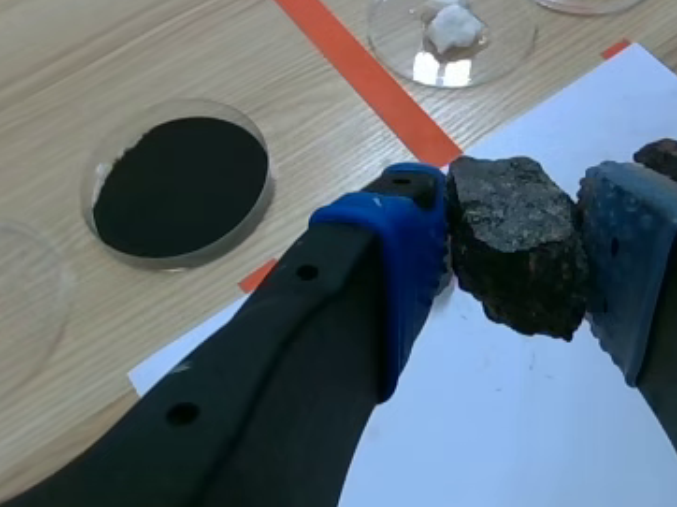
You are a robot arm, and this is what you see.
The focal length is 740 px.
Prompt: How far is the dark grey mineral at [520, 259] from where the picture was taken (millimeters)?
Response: 123 mm

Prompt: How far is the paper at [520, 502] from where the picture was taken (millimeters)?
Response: 273 mm

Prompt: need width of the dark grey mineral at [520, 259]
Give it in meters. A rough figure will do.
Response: 0.02 m

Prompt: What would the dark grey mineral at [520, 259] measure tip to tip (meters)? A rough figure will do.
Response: 0.03 m

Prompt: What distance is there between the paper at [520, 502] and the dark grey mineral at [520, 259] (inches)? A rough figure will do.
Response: 7 in

